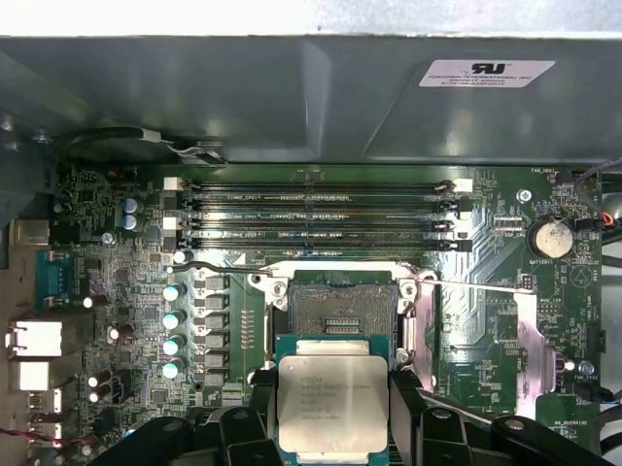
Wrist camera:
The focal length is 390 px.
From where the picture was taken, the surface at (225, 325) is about 21.2 cm away.
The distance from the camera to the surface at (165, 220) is 19.5 cm.
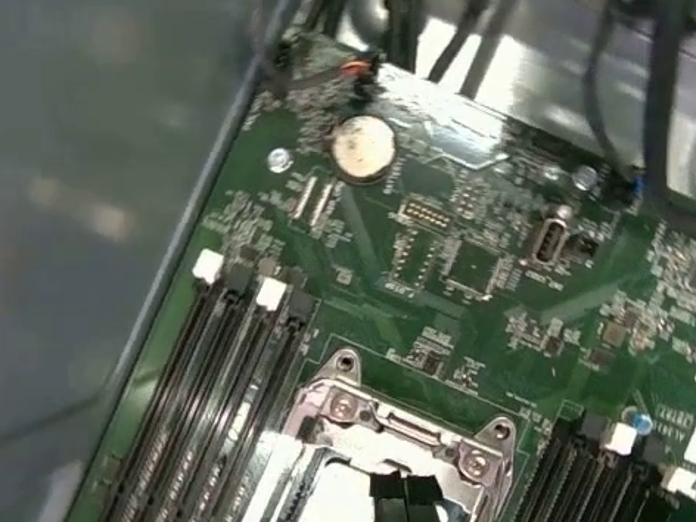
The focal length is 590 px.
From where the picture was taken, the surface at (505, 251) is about 19.3 cm away.
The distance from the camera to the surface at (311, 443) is 18.6 cm.
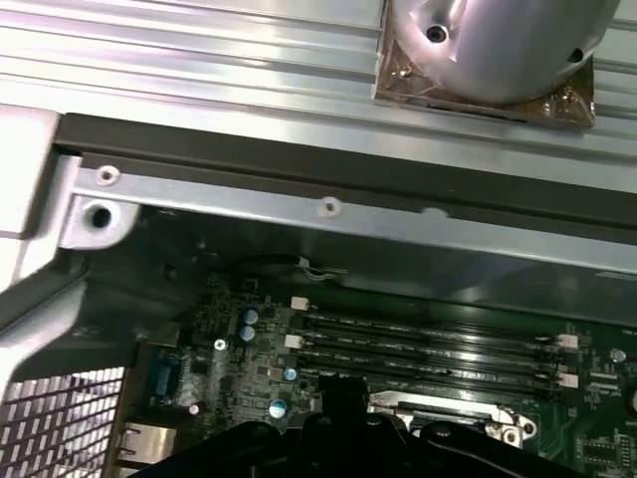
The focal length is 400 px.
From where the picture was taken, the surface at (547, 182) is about 8.8 cm away.
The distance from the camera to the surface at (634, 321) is 21.4 cm.
